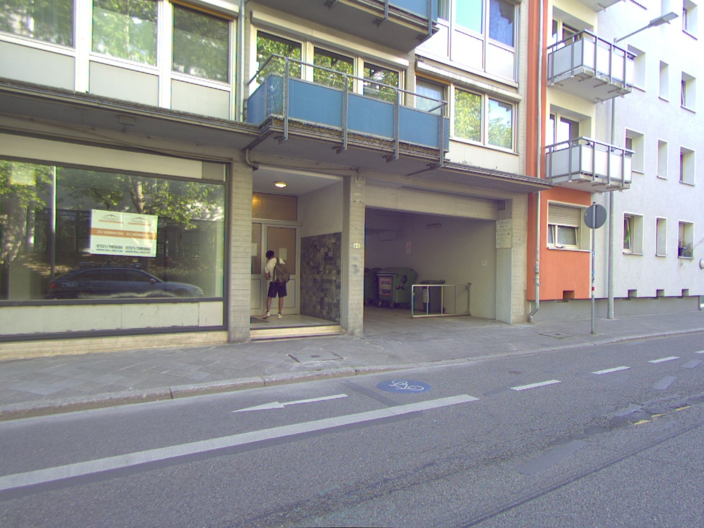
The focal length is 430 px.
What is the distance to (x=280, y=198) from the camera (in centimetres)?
1159

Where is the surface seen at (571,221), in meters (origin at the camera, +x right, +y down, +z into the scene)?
(6.97, -1.30, 13.82)

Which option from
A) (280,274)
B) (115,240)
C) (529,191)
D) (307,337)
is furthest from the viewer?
(529,191)

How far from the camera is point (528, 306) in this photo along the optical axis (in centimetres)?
1257

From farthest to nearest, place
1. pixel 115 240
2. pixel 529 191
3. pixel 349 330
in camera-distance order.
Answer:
pixel 529 191, pixel 349 330, pixel 115 240

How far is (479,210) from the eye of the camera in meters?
12.3

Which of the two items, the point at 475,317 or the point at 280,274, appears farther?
the point at 475,317

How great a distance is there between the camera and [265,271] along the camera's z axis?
409 inches

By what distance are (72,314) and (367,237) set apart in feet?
42.2

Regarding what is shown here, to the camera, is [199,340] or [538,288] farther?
[538,288]

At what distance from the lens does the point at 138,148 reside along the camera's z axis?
7.42m

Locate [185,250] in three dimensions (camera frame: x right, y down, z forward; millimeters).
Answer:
(-4504, -344, 11702)

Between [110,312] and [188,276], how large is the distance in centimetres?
419

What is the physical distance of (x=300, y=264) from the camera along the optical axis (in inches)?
452

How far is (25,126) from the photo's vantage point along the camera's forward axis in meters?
6.56

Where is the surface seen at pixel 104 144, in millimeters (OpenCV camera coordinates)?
(-4116, -1897, 7156)

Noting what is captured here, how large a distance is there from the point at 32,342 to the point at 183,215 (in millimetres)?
5921

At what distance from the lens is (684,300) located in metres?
17.5

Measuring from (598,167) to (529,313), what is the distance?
4.34 m

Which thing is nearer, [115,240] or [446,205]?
[115,240]

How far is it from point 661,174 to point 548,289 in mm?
7551

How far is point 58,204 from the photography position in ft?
48.5

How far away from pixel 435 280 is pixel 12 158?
11300mm
